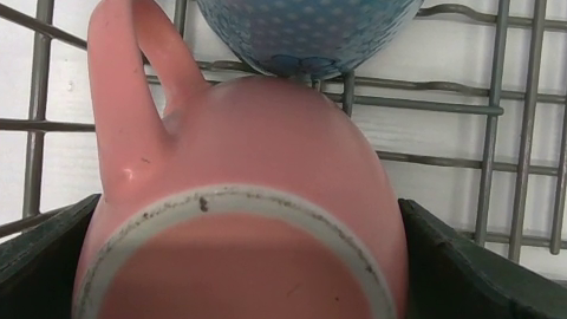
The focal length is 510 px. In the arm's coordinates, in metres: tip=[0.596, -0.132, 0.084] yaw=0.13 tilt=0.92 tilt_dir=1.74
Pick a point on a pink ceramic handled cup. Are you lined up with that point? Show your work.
Pink ceramic handled cup: pixel (242, 288)
Where the gripper would land if lowered straight down: (254, 208)
Error right in the image ~ 0.004 m
Error up in the image ~ -0.009 m
Image right, in the arm's axes = (cos(yaw), sin(yaw)) = (cos(0.13), sin(0.13)) = (0.992, 0.130)
Image up, in the arm's axes = (-sin(yaw), cos(yaw)) = (-0.130, 0.992)
Move = error right * image right + error up * image up = 0.004 * (0.992, 0.130) + (-0.009) * (-0.130, 0.992) = (0.005, -0.008) m
New position = tip + move = (0.596, -0.132) + (0.005, -0.008) = (0.601, -0.140) m
Distance to move = sqrt(0.005**2 + (-0.008)**2) = 0.009 m
Lined up (within 0.02 m)? 0.009 < 0.02, so yes
